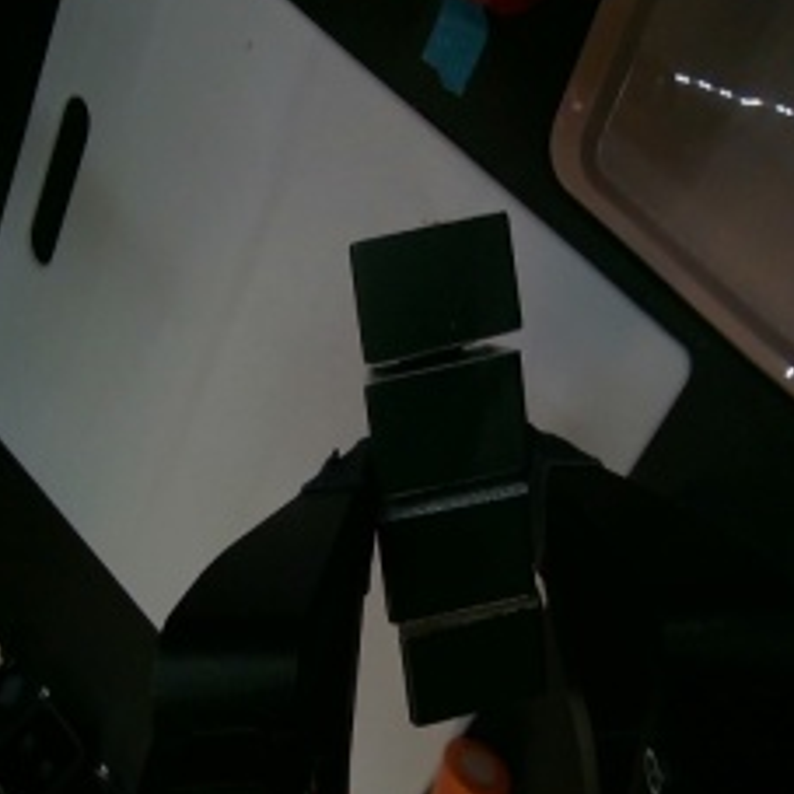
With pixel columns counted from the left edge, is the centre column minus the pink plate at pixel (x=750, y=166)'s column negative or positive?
negative
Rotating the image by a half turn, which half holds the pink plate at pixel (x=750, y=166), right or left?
left
